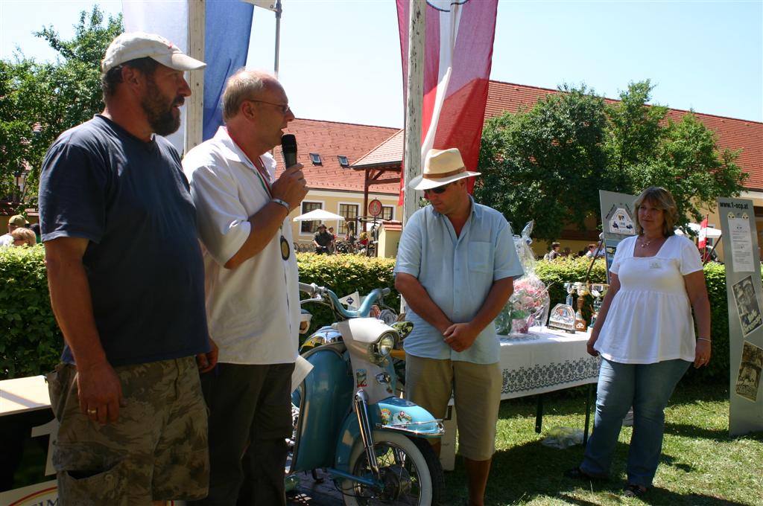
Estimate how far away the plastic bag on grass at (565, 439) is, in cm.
530.1
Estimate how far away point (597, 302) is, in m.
5.766
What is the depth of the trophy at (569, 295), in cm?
587.9
